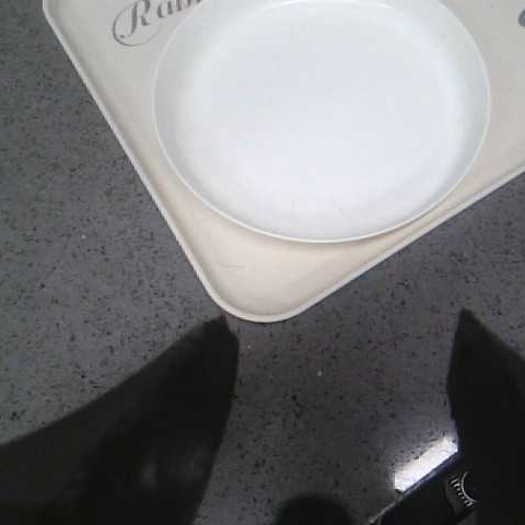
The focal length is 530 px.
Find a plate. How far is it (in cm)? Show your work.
Pixel: (322, 109)
Edges: (155, 121), (488, 121)
Apparent size = 488 − 155 = 333 px
Actual size ≈ 18.2 cm
Distance from the camera = focal length × actual size ÷ apparent size = 530 × 18.2 ÷ 333 = 29.0 cm
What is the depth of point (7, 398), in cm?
25.2
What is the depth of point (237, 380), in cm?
25.6
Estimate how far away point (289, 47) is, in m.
0.330
